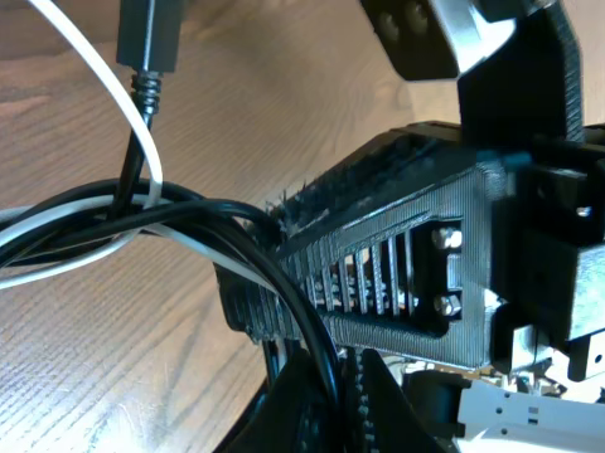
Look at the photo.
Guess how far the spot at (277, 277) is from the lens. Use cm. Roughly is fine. 9 cm.
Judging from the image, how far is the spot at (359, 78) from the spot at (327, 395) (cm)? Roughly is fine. 59 cm.
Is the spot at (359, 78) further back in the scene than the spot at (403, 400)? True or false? True.
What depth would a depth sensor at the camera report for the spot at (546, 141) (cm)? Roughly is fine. 11 cm.
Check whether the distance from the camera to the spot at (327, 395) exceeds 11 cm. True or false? False.
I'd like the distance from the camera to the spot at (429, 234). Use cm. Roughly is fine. 11 cm.
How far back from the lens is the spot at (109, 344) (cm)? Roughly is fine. 28 cm.
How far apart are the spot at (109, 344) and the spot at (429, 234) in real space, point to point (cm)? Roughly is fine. 24 cm.
